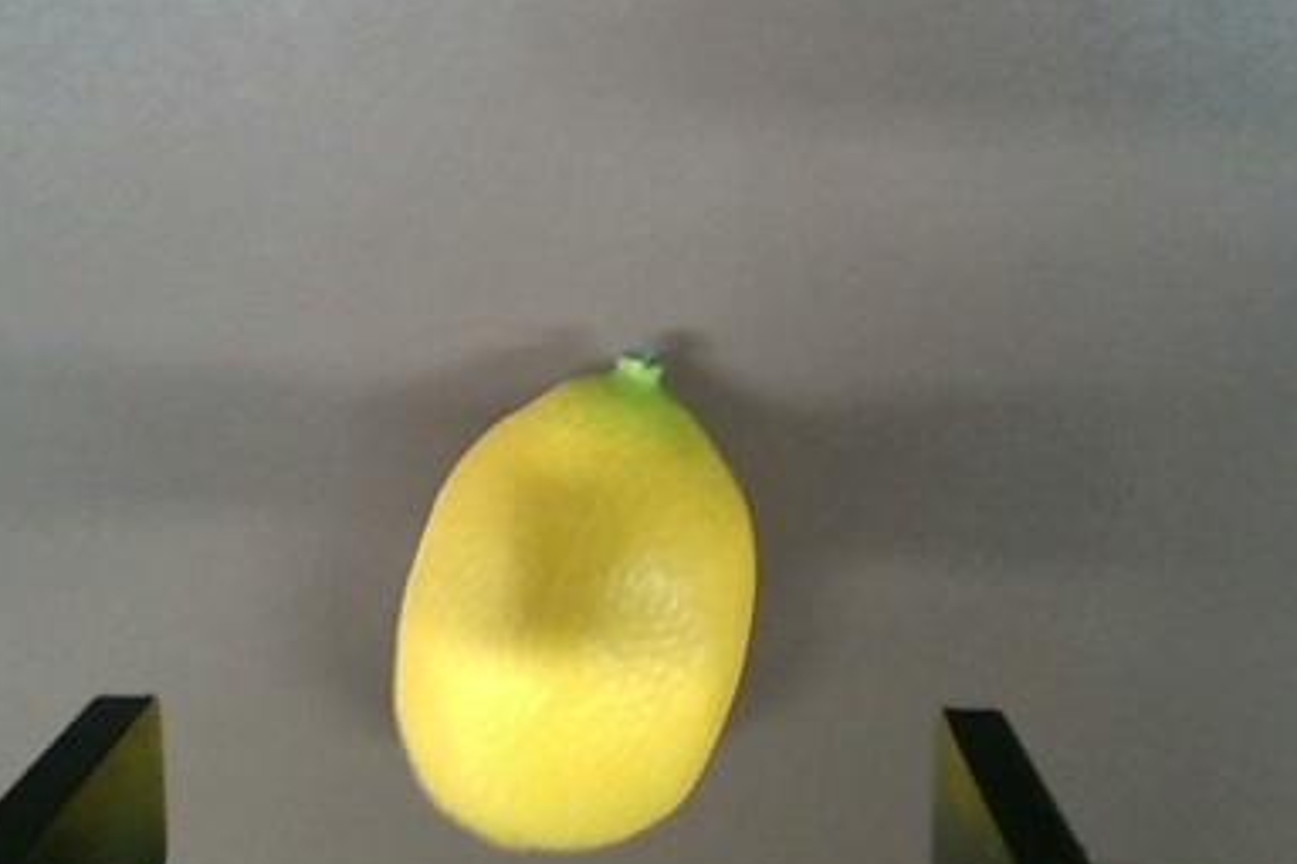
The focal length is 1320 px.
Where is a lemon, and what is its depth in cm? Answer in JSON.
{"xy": [570, 611], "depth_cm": 21.2}
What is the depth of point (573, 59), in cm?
24.9
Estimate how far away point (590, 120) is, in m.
0.25
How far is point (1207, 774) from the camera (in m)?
0.28
